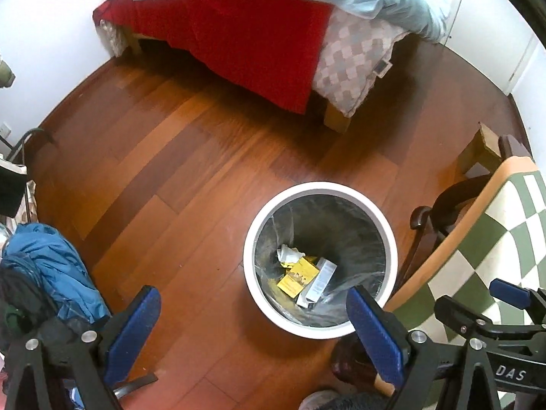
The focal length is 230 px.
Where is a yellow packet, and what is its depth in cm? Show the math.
Location: (304, 271)
Endpoints: (284, 292), (311, 263)
Size in pixels = √((311 − 284)² + (292 − 263)²) = 40 px
Physical size ≈ 9.8 cm
Distance = focal length × physical size / size in pixels = 230 × 9.8 / 40 = 56.4 cm
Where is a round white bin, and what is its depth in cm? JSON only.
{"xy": [317, 187], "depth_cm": 38.0}
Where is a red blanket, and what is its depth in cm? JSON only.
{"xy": [261, 40], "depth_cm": 55.1}
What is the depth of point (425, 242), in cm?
54.3
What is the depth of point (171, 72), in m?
0.995
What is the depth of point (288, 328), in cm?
31.4
